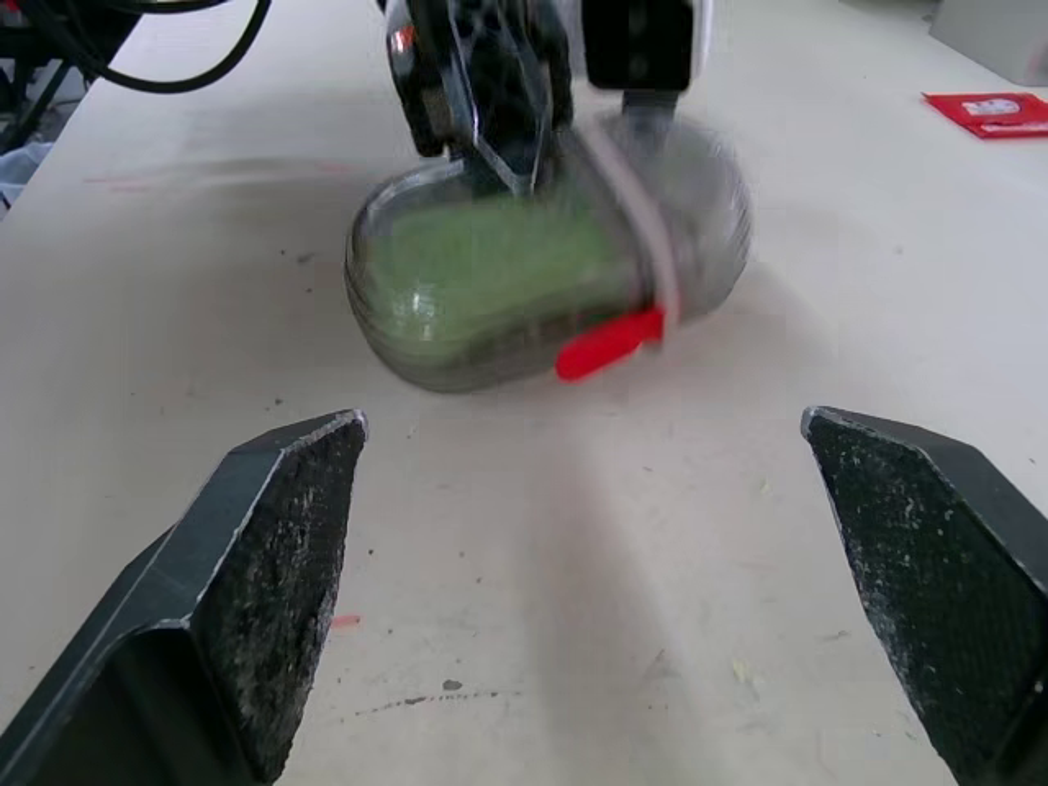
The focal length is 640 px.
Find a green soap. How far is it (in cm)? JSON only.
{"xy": [460, 271], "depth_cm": 17.1}
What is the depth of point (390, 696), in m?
0.134
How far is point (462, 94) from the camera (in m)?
0.182
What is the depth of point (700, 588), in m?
0.157
